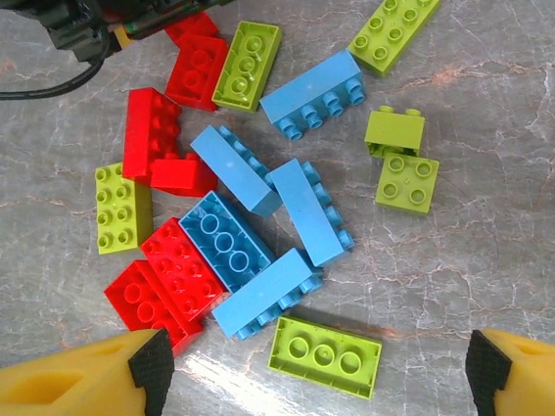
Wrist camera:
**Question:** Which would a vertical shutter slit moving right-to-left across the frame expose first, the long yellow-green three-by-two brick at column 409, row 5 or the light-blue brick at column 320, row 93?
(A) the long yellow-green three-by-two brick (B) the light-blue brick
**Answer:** A

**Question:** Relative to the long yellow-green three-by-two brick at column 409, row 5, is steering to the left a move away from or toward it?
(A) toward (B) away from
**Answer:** B

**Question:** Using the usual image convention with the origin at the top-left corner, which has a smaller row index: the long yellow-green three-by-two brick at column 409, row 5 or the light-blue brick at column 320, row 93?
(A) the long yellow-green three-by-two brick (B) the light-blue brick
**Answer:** A

